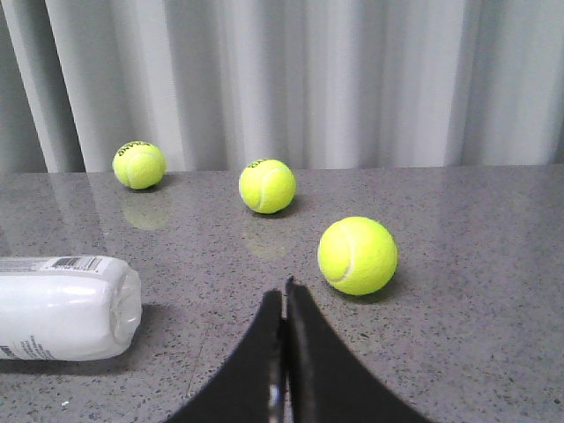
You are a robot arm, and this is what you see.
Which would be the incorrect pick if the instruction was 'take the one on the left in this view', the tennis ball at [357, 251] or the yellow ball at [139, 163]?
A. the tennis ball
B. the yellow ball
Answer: A
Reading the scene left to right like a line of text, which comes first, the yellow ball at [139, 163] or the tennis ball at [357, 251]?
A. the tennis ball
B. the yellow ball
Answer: B
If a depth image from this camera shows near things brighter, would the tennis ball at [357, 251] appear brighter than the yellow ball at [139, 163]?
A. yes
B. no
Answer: A
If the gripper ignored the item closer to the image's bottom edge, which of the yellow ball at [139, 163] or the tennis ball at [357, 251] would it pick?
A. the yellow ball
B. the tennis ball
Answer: A
